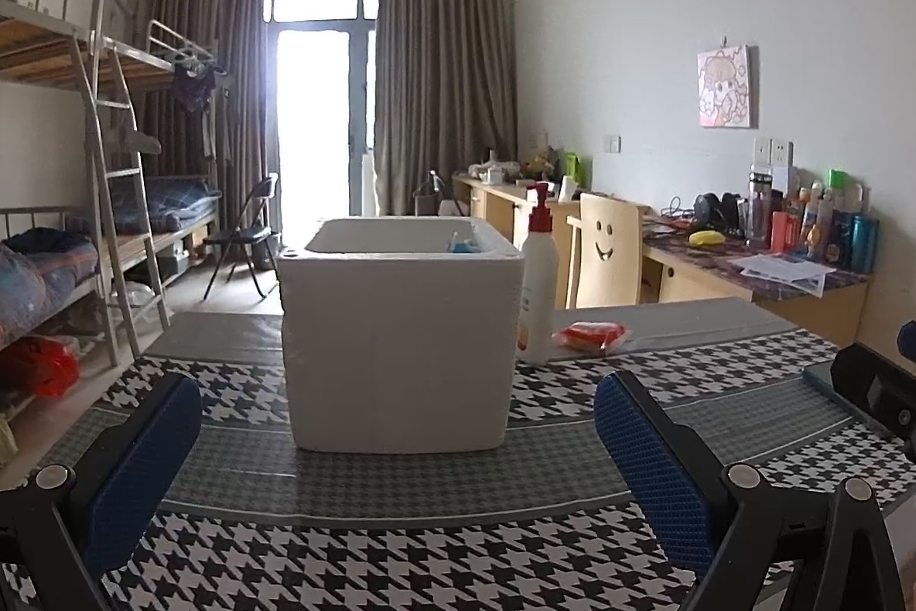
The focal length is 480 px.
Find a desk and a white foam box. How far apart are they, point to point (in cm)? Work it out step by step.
Desk: pixel (394, 572), depth ≈ 22.8 cm
White foam box: pixel (399, 340), depth ≈ 32.7 cm
Offset across the image ≈ 12.3 cm
Depth offset = 32.7 − 22.8 = 9.9 cm
Straight-line distance = √(offset across the image² + depth offset²) = √(12.3² + 9.9²) = 15.8 cm
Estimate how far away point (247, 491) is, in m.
0.293
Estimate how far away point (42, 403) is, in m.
1.443
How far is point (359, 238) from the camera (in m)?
0.469
